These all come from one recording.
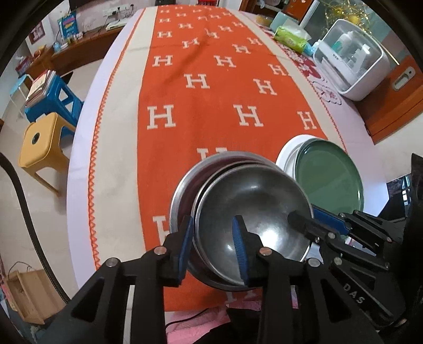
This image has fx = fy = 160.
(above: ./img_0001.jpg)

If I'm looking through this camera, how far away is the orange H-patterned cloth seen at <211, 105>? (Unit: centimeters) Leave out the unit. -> 24.4
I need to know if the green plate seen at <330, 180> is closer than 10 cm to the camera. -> No
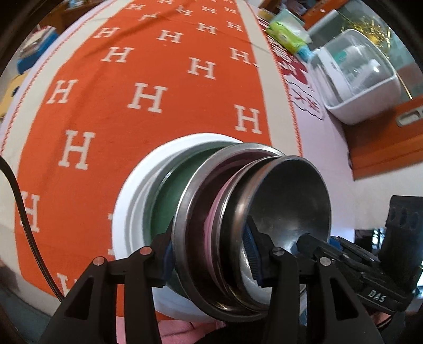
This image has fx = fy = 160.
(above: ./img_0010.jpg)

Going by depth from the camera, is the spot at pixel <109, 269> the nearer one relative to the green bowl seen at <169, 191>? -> Yes
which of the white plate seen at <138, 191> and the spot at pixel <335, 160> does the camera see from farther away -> spot at pixel <335, 160>
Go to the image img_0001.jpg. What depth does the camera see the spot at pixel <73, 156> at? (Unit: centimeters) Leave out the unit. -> 17.9
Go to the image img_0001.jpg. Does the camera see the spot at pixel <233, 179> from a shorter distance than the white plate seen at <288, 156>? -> Yes
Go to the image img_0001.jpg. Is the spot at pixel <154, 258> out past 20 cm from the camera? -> No
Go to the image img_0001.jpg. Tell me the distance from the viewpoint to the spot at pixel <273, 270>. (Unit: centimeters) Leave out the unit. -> 6.2
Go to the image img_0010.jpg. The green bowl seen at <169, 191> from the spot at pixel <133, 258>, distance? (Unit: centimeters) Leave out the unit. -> 8.1
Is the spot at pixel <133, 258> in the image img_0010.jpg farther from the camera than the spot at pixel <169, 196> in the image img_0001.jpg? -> No
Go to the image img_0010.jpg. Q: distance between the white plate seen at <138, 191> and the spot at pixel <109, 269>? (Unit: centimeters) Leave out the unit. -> 8.5
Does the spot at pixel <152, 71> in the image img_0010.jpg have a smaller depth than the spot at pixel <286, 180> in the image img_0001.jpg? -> No
